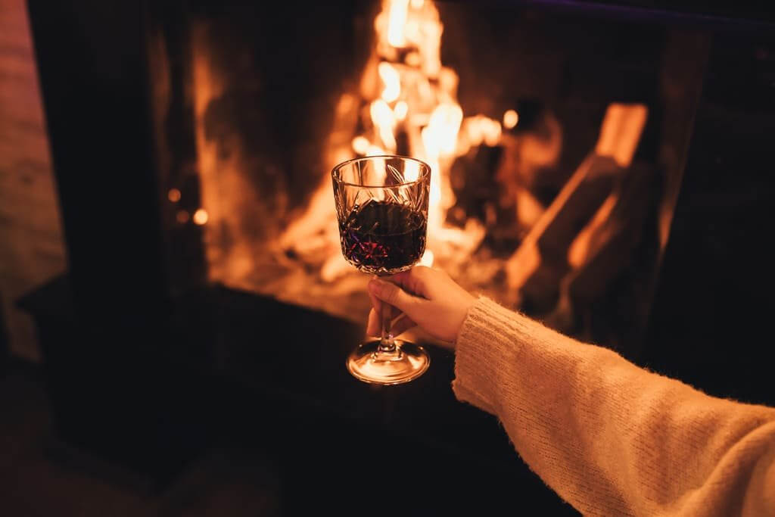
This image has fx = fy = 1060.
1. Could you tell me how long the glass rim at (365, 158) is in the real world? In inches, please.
I'd say 3.3 inches.
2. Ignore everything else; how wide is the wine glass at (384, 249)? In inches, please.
Around 2.7 inches, I'd say.
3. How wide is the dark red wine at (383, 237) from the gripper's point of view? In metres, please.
Just about 0.070 metres.
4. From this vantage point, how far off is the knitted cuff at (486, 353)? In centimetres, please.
86.4 centimetres or so.
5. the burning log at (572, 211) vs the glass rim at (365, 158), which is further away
My answer is the burning log.
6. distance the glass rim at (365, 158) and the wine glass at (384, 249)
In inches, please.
The distance is about 3.6 inches.
